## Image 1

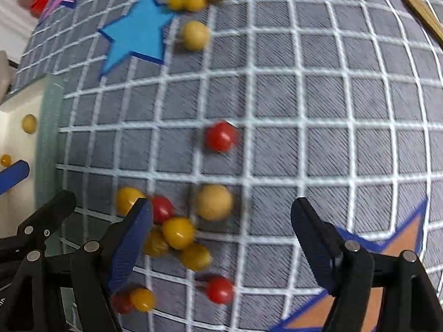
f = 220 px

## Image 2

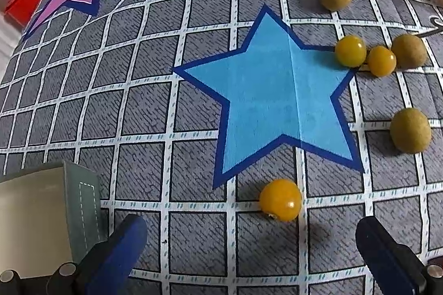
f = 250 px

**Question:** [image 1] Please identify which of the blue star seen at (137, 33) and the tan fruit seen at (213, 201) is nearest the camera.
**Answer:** the tan fruit

